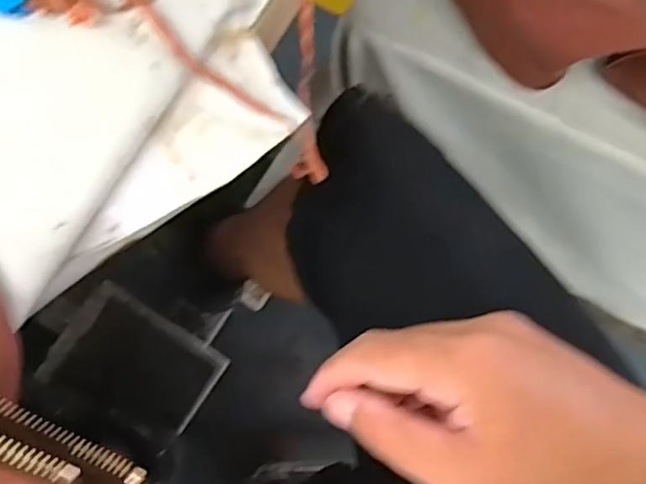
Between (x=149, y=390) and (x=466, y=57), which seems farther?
(x=149, y=390)

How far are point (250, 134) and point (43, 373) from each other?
2.206ft

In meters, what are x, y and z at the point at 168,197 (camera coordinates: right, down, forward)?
(-0.070, -0.019, 0.281)

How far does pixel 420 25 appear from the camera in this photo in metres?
0.552

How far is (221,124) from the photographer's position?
290 mm

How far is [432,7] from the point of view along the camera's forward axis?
0.556m

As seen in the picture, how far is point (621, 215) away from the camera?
604 millimetres

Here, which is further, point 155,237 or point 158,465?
point 155,237

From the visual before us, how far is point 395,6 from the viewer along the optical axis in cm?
55.3

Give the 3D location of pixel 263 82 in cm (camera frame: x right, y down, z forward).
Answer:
(-2.9, -7.4, 30.3)

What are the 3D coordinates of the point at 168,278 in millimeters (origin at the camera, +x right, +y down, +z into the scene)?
(-228, 54, 902)

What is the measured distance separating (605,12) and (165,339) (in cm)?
67.5

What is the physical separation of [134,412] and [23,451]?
0.698 metres

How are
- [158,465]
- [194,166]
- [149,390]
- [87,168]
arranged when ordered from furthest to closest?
[149,390] → [158,465] → [194,166] → [87,168]

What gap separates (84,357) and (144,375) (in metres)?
0.087

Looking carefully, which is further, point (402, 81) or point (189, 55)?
point (402, 81)

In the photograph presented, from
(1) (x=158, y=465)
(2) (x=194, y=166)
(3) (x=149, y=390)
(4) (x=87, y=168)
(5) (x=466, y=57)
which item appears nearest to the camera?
(4) (x=87, y=168)

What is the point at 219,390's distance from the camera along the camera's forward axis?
3.040 feet

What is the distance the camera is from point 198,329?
36.88 inches

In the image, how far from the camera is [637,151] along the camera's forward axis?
524 millimetres

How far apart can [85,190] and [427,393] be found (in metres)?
0.159

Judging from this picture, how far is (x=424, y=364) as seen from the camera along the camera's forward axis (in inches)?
9.35

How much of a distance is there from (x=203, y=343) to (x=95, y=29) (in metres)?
0.698
